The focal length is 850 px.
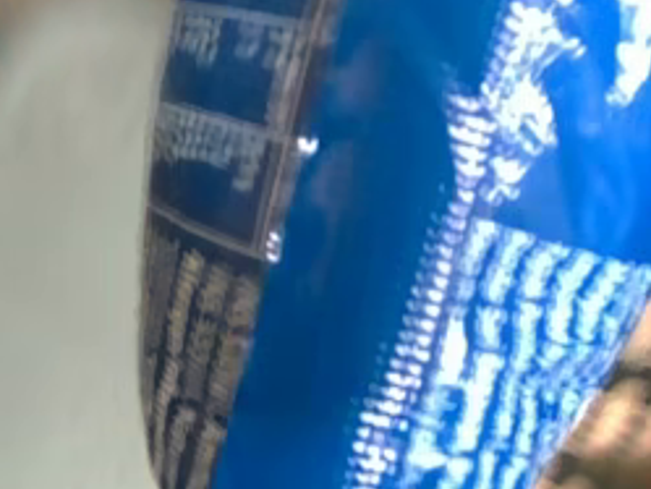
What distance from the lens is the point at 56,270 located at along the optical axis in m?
0.331

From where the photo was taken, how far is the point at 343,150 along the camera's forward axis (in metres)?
0.067

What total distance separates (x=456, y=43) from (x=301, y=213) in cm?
1.8

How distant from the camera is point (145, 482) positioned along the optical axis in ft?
1.100

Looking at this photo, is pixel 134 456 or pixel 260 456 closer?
pixel 260 456

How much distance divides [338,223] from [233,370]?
0.016m

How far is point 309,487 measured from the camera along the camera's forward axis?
6.9 centimetres

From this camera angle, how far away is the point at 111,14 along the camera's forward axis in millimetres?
329

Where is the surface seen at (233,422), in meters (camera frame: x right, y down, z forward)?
(-0.008, 0.015, 0.073)

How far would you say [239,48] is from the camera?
0.236 feet

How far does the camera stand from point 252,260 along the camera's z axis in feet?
0.235

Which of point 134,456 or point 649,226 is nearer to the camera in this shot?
point 649,226

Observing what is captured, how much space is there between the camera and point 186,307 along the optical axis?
0.254ft

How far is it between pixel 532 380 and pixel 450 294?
0.035 ft

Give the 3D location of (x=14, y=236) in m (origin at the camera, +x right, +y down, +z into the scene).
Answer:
(-0.121, -0.003, 0.329)

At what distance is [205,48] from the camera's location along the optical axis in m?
0.075

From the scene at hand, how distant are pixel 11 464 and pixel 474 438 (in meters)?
0.299

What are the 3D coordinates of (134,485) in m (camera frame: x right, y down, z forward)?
(-0.075, 0.094, 0.335)

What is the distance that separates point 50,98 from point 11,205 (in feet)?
0.146

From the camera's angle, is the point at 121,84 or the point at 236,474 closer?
the point at 236,474
